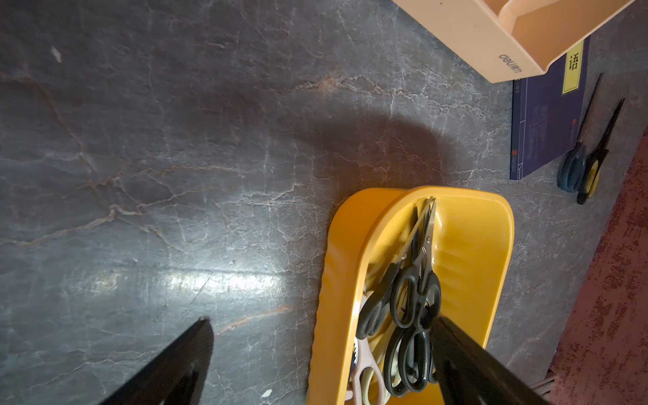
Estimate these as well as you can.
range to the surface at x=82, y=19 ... 0.108 metres
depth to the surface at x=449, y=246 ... 0.240 metres
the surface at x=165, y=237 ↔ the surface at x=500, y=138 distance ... 0.346 metres
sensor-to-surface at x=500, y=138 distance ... 0.269 metres
